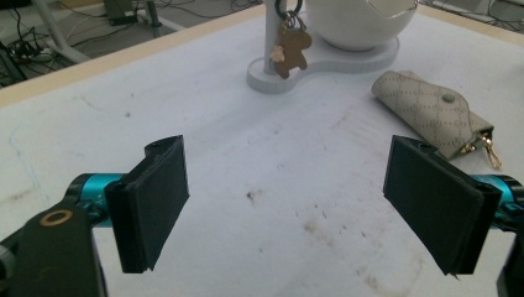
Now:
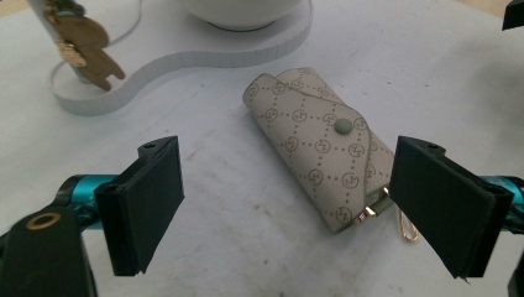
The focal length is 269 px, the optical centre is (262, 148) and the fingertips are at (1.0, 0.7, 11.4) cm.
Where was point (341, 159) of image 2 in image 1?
[451, 114]
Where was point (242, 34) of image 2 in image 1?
[355, 53]
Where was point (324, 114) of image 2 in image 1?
[434, 92]
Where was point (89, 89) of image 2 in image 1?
[274, 77]
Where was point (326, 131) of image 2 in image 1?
[438, 101]
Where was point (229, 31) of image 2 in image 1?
[346, 51]
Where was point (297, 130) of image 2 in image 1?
[418, 100]
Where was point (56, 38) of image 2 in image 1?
[273, 43]
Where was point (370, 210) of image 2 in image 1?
[470, 147]
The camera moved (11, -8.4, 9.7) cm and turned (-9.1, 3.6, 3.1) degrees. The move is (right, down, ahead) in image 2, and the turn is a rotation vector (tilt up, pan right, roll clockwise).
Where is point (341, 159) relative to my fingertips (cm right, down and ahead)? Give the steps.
Match in image 1: (451, 114)
Lens distortion: small
Without the rotation = (451, 114) rotated by (9.1, -3.6, -3.1) degrees = (430, 62)
Disparity in y = 62 − 159 = -97 px
Pixels from centre = 62 − 148 = -86 px
Depth = (focal length × move down − pixels from centre × move ahead) / disparity = (269 × (-8.4) − (-86) × 9.7) / (-97) = (-2259.6 − (-834.2)) / (-97) = -1425.4 / (-97) = 14.7 cm
Right of the camera = (x − centre x) × depth / focal length = (341 − 262) × 14.7 / 269 = 4.3 cm
Down from the camera = (y − centre y) × depth / focal length = (159 − 148) × 14.7 / 269 = 0.6 cm
From the fingertips = (right, down, depth) − fingertips = (4.3, 0.6, 14.7) − (1.0, 0.7, 11.4) = (3.3, -0.1, 3.3) cm
Between the fingers? no
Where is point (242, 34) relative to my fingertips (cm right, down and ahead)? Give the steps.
Match in image 1: (355, 53)
Lens distortion: small
Without the rotation = (355, 53) rotated by (9.1, -3.6, -3.1) degrees = (336, -1)
Disparity in x = 336 − 242 = 94 px
Pixels from centre = 336 − 262 = 74 px
Depth = (focal length × move right − pixels from centre × move ahead) / disparity = (269 × 11 − 74 × 9.7) / 94 = (2959 − 717.8) / 94 = 2241.2 / 94 = 23.8 cm
Right of the camera = (x − centre x) × depth / focal length = (242 − 262) × 23.8 / 269 = -1.8 cm
Down from the camera = (y − centre y) × depth / focal length = (34 − 148) × 23.8 / 269 = -10.1 cm
From the fingertips = (right, down, depth) − fingertips = (-1.8, -10.1, 23.8) − (1.0, 0.7, 11.4) = (-2.8, -10.8, 12.4) cm
Between the fingers? no
